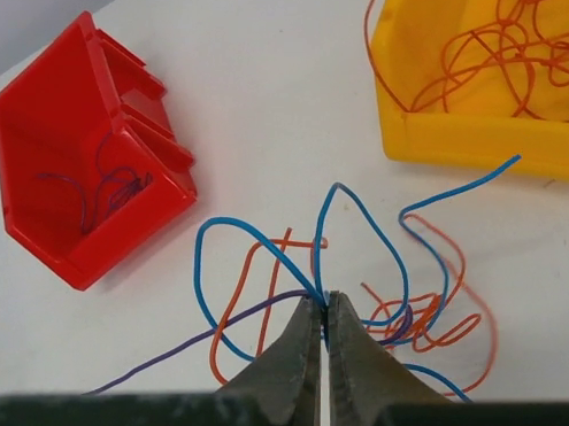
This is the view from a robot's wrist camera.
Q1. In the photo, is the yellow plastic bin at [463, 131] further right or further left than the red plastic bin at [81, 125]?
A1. Right

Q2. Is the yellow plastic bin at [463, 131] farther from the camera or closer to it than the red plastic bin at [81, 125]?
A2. Closer

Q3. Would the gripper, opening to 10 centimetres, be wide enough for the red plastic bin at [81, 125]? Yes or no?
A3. No

